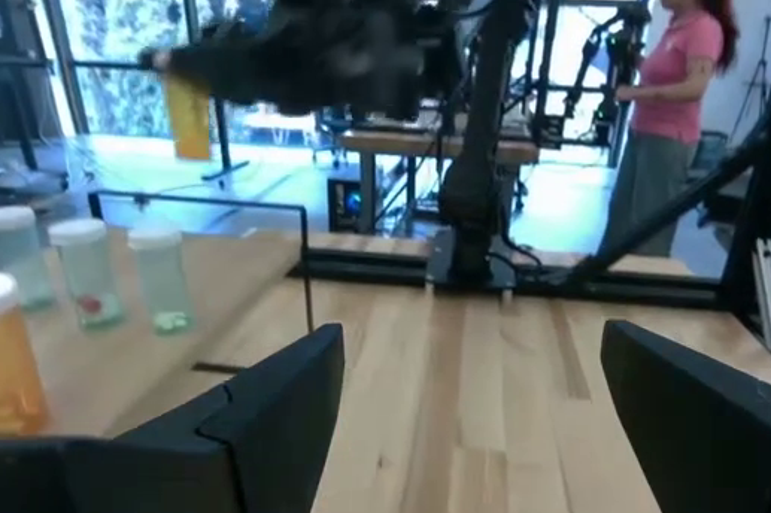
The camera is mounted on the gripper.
> From the fingertips, how far forward (along the gripper axis) is the white cap seen at (73, 231)?
The forward offset of the white cap seen at (73, 231) from the gripper's fingertips along the gripper's pointing direction is 158 millimetres.
> Tell me whether the white cap seen at (73, 231) is left or right of the end effector.
The side of the gripper that the white cap seen at (73, 231) is on is the left.
